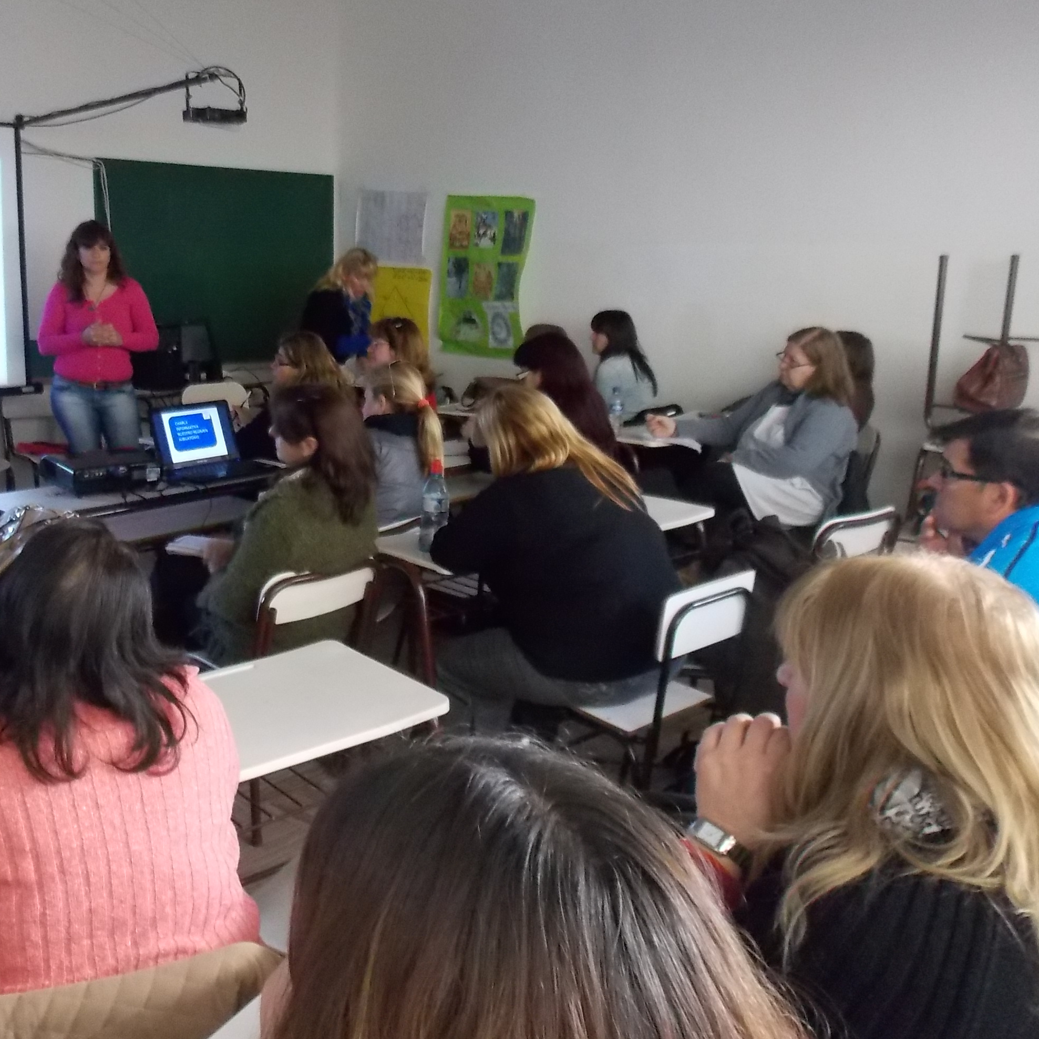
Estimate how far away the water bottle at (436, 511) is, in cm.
301.1
